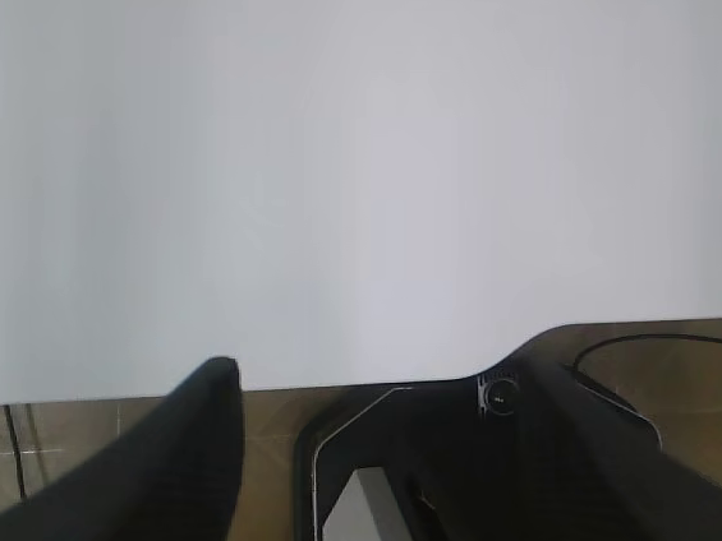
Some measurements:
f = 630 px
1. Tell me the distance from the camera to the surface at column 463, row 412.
About 975 mm.
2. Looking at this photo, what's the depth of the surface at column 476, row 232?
Depth: 338 mm.
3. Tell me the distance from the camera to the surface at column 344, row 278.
I'd estimate 329 mm.
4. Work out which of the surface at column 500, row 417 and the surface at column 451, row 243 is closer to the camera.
That would be the surface at column 451, row 243.
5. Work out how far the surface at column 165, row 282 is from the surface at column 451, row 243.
About 149 mm apart.
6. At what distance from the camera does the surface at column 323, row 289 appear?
It's about 328 mm away.
